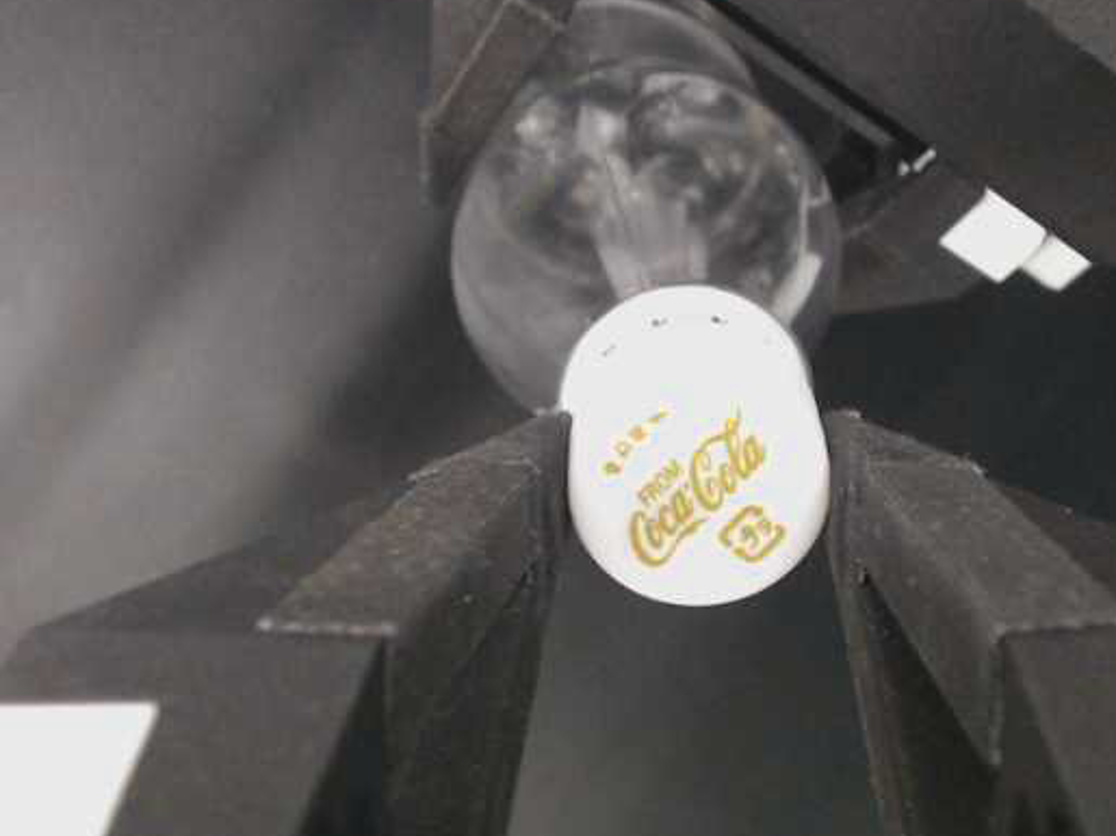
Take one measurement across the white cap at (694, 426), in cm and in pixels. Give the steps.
Physical size ~ 3.9 cm
Edge pixels: (683, 287), (708, 604)
Apparent size = sqrt((708 - 683)**2 + (604 - 287)**2) = 318 px
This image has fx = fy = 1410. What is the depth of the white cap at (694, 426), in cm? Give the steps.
Depth = focal length * physical size / apparent size = 1410 * 3.9 / 318 = 17.3 cm
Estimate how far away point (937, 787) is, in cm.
11.8
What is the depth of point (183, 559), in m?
0.375
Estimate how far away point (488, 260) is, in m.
0.228
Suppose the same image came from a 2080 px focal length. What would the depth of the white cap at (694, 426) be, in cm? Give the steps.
Depth = focal length * physical size / apparent size = 2080 * 3.9 / 318 = 25.5 cm
